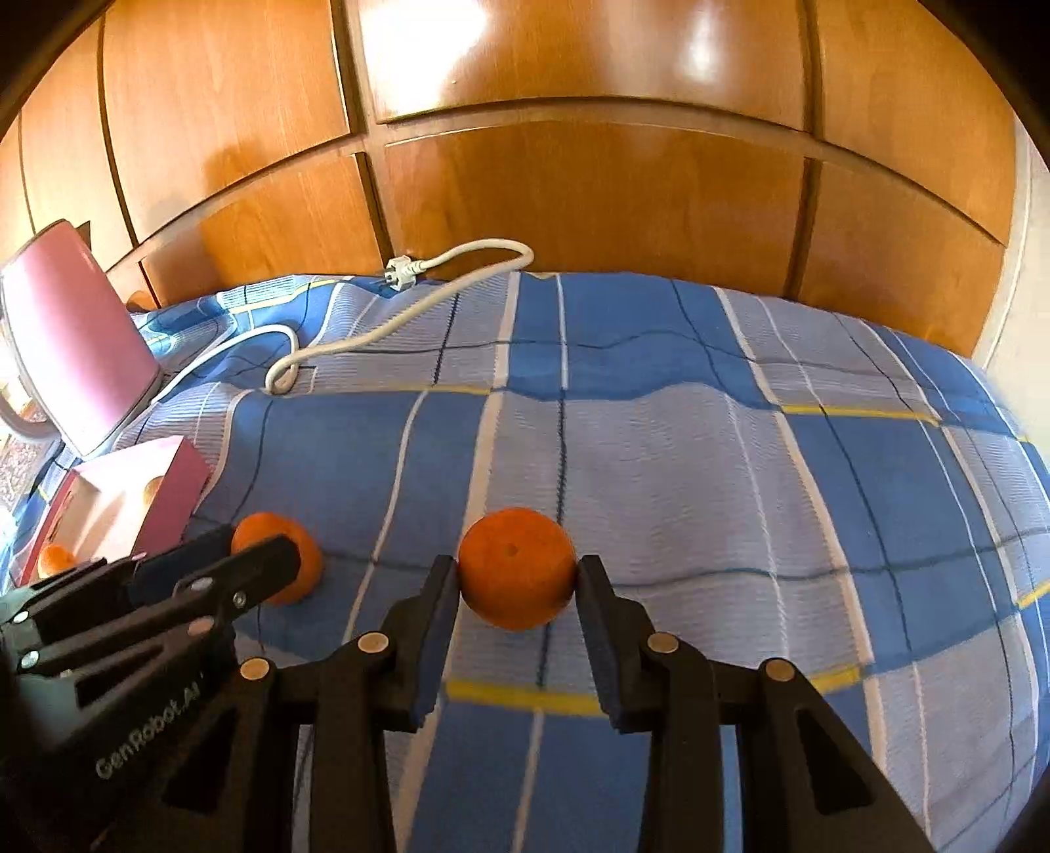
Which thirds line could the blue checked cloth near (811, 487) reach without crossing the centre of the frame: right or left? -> Right.
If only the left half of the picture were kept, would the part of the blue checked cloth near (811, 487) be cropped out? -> Yes.
